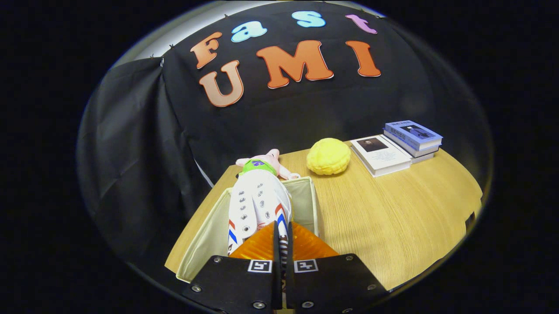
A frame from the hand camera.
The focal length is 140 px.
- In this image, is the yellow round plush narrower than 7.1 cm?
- nope
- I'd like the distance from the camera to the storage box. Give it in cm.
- 18.9 cm
